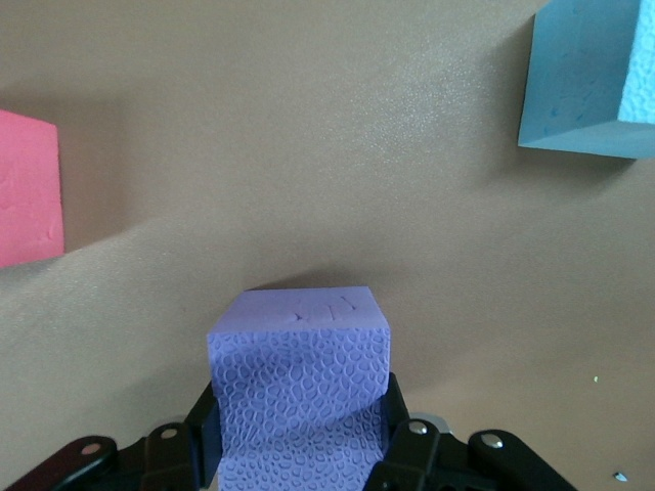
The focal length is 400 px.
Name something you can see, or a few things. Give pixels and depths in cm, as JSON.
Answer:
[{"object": "purple block", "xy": [300, 399], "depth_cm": 13.4}]

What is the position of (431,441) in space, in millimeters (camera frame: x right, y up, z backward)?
(28, -53, -108)

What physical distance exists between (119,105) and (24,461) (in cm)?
18.1

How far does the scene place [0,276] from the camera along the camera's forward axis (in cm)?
18.5

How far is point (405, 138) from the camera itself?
0.181 m

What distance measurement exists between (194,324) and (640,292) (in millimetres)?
217

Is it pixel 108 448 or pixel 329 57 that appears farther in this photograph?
pixel 329 57

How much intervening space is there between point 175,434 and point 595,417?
202mm

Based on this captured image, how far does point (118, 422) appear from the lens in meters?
0.194

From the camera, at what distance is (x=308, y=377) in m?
0.134

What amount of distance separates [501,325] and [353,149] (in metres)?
0.111

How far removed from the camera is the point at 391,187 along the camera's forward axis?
18.4 centimetres

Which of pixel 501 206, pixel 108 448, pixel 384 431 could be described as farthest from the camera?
pixel 501 206

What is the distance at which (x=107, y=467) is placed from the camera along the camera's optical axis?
0.337ft

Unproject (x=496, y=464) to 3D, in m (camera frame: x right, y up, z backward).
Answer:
(0.041, -0.053, -0.096)

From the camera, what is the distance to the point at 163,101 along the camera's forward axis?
0.581ft

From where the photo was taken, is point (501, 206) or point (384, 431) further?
point (501, 206)

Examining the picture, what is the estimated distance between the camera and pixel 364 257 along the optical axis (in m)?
0.187
